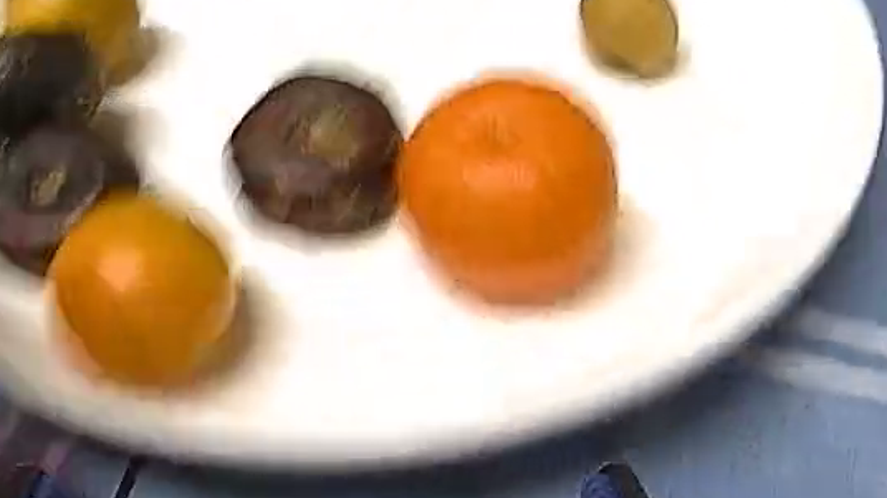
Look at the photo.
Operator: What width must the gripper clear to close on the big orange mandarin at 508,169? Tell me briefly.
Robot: Best guess: 0.042 m.
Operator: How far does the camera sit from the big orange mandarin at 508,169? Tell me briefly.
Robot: 0.192 m.
